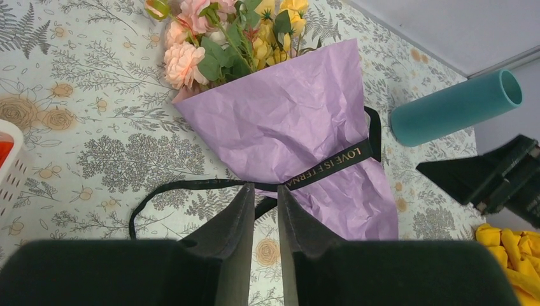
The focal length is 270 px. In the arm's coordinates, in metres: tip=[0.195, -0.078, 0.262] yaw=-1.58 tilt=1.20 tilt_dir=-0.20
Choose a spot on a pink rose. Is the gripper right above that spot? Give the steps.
Pink rose: at (184, 55)
Where the gripper would land: (184, 217)
Gap right in the picture ~ -0.029 m
Gap up in the picture ~ 0.202 m
Picture right, in the arm's axes = (cos(yaw), sin(yaw)) = (cos(-1.58), sin(-1.58)) = (-0.009, -1.000)
Picture up, in the arm's axes = (-sin(yaw), cos(yaw)) = (1.000, -0.009)
Move = gap right * picture right + gap up * picture up = -0.029 * (-0.009, -1.000) + 0.202 * (1.000, -0.009) = (0.202, 0.027) m
New position = tip + move = (0.195, -0.078) + (0.202, 0.027) = (0.397, -0.051) m
Distance to move = sqrt(0.202**2 + 0.027**2) = 0.204 m
Lined up (within 0.02 m)? 0.204 >= 0.02, so no
